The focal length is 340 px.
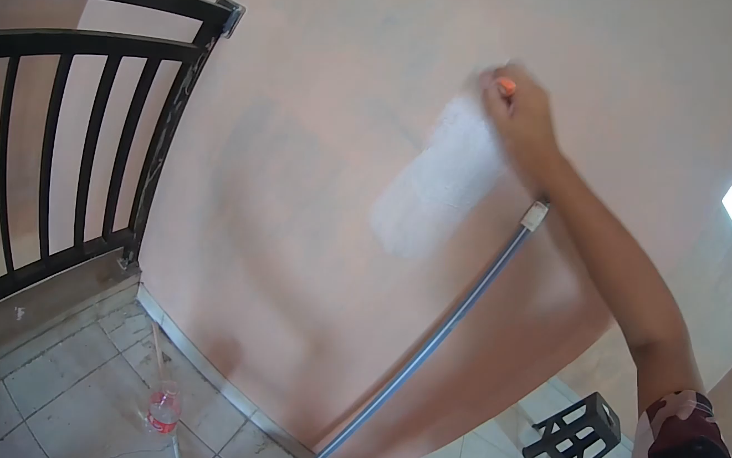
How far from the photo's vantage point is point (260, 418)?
0.83 meters

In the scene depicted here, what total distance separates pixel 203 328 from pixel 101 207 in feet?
1.36

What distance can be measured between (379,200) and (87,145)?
1.992ft

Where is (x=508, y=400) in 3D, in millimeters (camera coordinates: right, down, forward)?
(284, 343, 579)

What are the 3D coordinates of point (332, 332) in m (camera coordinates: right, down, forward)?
(-0.069, 0.210, 0.671)

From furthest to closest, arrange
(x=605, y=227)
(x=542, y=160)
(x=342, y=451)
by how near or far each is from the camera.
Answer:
1. (x=342, y=451)
2. (x=542, y=160)
3. (x=605, y=227)

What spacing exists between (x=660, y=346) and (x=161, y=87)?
0.92m

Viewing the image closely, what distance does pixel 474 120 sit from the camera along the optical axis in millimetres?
481

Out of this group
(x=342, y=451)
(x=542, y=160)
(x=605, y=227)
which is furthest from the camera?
(x=342, y=451)

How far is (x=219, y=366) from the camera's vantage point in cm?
83.2

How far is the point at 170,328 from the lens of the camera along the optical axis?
876 millimetres

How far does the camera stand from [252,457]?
2.520ft

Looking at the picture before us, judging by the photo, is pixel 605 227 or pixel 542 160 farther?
pixel 542 160

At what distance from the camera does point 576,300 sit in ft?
1.55

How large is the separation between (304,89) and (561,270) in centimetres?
52.2

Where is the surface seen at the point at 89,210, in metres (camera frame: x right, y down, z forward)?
(-0.627, -0.048, 0.583)

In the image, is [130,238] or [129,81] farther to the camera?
[130,238]

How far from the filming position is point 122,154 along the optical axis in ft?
1.99

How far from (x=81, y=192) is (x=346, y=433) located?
0.75 m

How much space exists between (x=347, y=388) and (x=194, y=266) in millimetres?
468

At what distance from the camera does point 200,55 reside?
602mm

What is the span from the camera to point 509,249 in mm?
483

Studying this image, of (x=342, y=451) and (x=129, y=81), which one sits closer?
(x=129, y=81)
